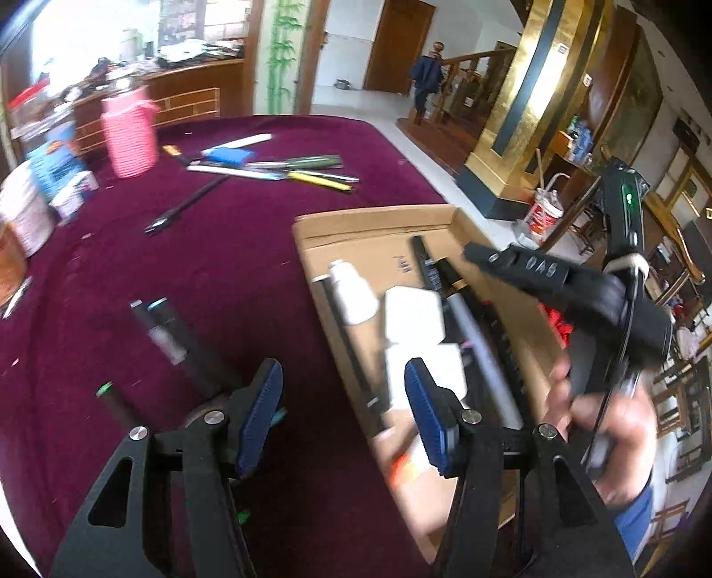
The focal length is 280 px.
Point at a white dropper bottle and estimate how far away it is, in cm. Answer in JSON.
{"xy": [352, 291], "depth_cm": 22.5}
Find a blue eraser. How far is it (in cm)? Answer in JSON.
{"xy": [230, 155], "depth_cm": 35.2}
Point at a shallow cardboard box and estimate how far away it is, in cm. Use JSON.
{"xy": [378, 231], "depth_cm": 30.0}
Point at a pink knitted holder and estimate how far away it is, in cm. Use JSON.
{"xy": [129, 136], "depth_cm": 26.0}
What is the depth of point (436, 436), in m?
0.071
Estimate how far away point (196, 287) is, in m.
0.232
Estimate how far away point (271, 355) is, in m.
0.209
